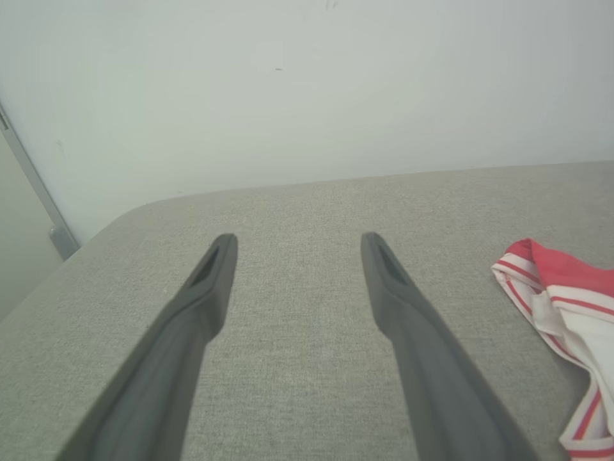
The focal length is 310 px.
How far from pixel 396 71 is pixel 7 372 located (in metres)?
0.653

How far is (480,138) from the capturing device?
60.2 cm

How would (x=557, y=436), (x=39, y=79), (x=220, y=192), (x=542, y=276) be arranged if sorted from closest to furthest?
(x=557, y=436), (x=542, y=276), (x=220, y=192), (x=39, y=79)

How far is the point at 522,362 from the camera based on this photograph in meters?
0.201

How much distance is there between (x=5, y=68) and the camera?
1.972 ft

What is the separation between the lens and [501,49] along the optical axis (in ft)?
1.694

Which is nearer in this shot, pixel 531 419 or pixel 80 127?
pixel 531 419

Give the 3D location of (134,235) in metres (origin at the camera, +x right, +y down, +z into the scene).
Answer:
(-0.235, 0.007, 0.425)

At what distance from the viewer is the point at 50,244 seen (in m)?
0.767

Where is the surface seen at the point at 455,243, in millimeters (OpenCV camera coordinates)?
(145, 13, 302)

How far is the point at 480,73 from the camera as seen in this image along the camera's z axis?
54.0 centimetres

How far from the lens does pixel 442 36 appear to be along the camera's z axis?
0.514 metres

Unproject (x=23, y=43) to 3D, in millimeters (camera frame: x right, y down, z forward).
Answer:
(-554, -365, 572)

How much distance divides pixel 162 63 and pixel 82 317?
1.615 feet

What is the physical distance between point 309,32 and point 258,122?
189 millimetres

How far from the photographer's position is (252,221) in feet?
1.308

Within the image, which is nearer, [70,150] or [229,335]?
[229,335]

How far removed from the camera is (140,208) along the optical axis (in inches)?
20.75

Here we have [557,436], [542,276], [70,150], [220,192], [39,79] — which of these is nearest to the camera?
[557,436]

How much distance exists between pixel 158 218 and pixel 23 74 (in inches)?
19.20

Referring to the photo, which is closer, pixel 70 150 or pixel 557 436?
pixel 557 436

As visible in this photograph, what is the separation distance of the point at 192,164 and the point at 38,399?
0.534 metres

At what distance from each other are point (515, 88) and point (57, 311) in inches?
29.92
